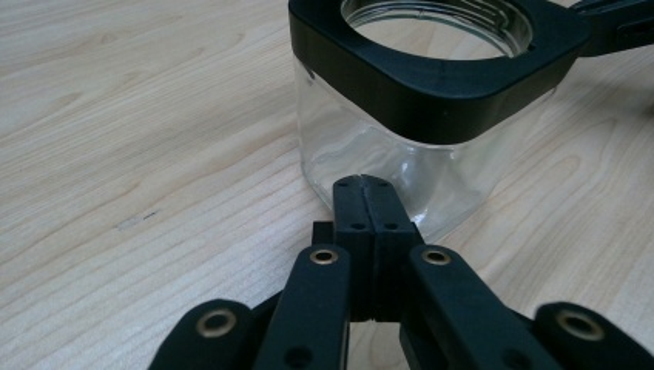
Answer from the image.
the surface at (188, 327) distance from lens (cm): 5.6
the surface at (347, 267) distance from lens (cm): 7.1
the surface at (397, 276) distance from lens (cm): 8.5
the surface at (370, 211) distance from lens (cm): 9.4
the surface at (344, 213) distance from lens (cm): 9.4
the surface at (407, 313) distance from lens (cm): 7.6
